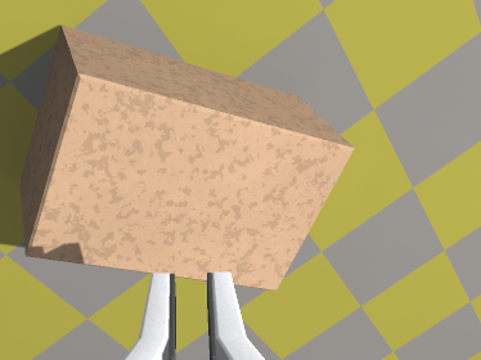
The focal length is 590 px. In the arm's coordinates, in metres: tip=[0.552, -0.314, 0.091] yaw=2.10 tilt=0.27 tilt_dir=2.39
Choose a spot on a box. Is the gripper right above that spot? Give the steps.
Box: at (171, 166)
Where the gripper would land: (156, 205)
Gap right in the picture ≈ 0.004 m
Gap up in the picture ≈ 0.011 m
Picture right, in the arm's axes = (cos(yaw), sin(yaw)) = (cos(2.10), sin(2.10)) = (-0.505, 0.863)
Picture up, in the arm's axes = (-sin(yaw), cos(yaw)) = (-0.863, -0.505)
Move = gap right × picture right + gap up × picture up = 0.004 × (-0.505, 0.863) + 0.011 × (-0.863, -0.505) = (-0.012, -0.002) m
Target = tip + move = (0.552, -0.314) + (-0.012, -0.002) = (0.540, -0.316) m
Length of the move = √((-0.012)² + (-0.002)²) = 0.012 m
Lined up (within 0.02 m)? 0.012 < 0.02, so yes
